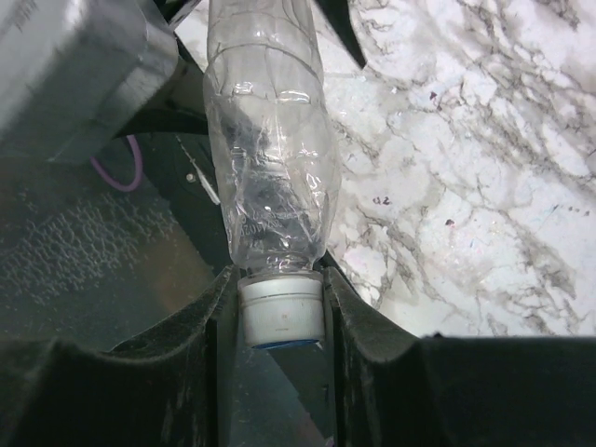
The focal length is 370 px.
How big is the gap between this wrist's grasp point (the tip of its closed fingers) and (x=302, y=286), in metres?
0.020

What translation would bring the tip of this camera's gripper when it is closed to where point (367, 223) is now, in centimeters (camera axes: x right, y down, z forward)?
(8.8, -2.3, 30.1)

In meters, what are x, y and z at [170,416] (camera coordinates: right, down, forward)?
(-0.022, 0.033, 0.062)

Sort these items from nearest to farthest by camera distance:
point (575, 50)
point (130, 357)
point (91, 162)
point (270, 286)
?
point (130, 357) → point (270, 286) → point (575, 50) → point (91, 162)

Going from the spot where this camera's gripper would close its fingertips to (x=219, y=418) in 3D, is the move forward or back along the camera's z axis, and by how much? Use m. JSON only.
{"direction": "back", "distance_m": 0.054}

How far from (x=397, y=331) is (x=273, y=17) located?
0.140 m

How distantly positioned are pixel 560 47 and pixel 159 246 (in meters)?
0.540

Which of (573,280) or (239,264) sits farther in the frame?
(573,280)

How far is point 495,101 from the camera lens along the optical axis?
42.4 cm

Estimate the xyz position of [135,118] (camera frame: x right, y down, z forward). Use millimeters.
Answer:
(-67, -44, 148)

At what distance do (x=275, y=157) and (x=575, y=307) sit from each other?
0.457 m

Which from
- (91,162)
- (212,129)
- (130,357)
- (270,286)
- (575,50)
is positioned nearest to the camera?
(130,357)

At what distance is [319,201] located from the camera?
14.3 centimetres

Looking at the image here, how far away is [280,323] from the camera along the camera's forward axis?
126mm

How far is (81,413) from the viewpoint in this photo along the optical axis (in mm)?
43

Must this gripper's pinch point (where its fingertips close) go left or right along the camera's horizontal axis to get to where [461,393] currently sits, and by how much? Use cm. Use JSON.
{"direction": "right", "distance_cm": 2.0}

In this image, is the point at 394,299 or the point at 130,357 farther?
the point at 394,299

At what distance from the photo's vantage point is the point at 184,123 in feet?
0.566

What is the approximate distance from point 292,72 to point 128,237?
0.414 metres

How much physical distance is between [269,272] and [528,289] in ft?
1.359

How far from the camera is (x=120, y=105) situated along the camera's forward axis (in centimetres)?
12.3

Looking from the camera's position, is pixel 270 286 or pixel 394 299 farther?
pixel 394 299

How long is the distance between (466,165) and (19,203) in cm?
59.6

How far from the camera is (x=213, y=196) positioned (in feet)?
1.537

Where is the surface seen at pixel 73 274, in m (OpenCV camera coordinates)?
(-0.316, 0.067, 0.501)

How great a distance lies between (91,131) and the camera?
0.422ft

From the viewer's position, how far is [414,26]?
42.9 cm
